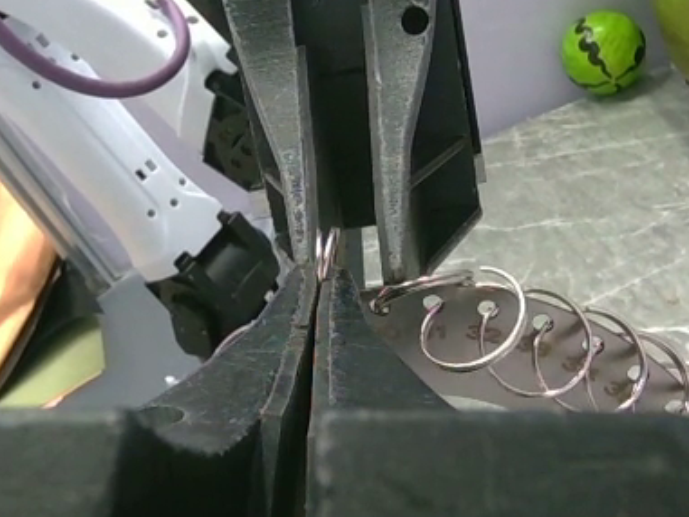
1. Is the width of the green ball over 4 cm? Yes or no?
yes
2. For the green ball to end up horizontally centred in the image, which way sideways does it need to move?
left
